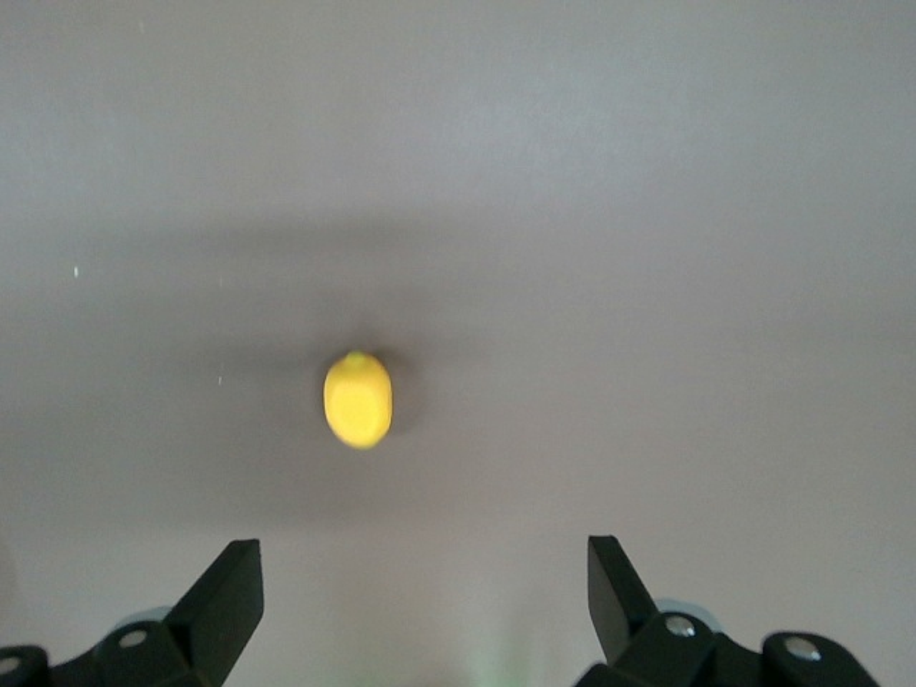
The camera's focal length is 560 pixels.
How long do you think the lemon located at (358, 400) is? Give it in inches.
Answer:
4
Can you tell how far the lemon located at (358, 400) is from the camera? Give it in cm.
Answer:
49
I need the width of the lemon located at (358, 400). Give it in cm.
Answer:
6
